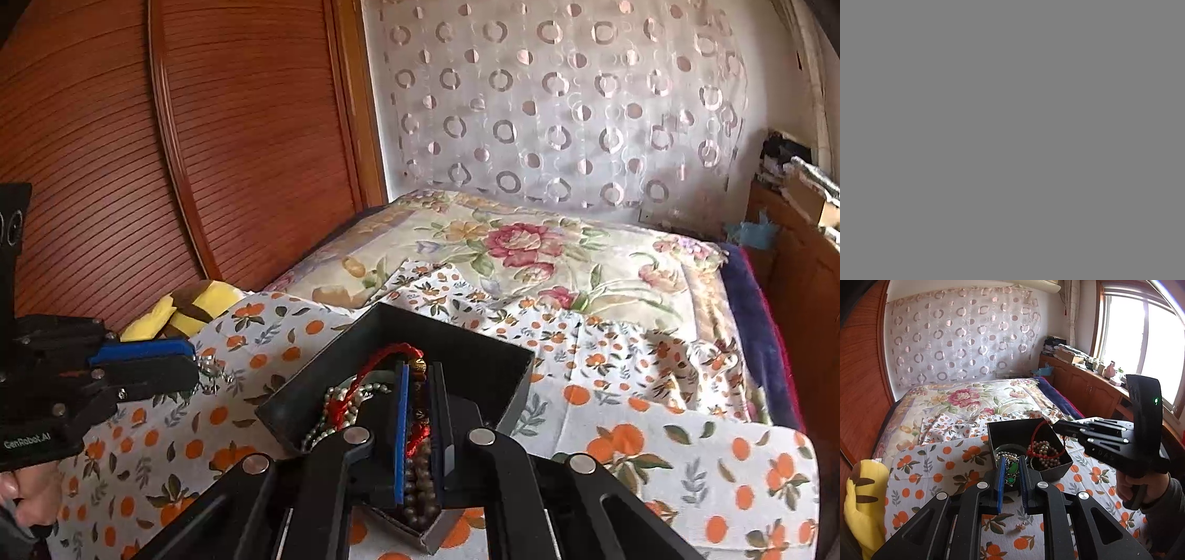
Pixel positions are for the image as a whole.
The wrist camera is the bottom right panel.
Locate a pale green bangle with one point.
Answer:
(1010, 447)

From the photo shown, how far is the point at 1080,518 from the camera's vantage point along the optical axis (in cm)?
5.0

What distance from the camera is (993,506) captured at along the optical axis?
0.066 meters

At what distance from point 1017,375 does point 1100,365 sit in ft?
4.279

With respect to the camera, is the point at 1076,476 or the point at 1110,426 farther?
the point at 1076,476

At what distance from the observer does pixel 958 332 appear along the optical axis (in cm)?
136.7

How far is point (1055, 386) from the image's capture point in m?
1.848

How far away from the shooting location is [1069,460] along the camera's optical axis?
0.690 ft

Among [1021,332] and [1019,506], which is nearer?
[1019,506]

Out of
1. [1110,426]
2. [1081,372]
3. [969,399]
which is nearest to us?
[1110,426]

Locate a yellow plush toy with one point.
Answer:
[864,493]

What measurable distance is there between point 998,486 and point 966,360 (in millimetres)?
1992

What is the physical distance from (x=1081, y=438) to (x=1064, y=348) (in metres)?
1.812

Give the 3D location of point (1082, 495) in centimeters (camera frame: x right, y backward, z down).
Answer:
(4.2, -6.4, 4.1)

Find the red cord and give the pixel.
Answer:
(1037,431)

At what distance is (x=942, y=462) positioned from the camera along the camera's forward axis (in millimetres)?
241

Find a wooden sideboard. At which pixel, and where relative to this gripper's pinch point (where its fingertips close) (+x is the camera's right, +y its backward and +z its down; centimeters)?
(1088, 388), offset (88.1, -118.1, -48.3)

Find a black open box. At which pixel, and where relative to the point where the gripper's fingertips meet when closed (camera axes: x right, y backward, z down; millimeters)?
(1058,470), offset (75, -68, 36)

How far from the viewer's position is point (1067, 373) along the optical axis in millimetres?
1554

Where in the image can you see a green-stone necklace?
(1013, 470)

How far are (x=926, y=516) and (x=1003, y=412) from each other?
32.80 inches

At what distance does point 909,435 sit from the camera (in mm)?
570

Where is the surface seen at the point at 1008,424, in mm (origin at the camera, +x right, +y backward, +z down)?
(-7, -272, -3)
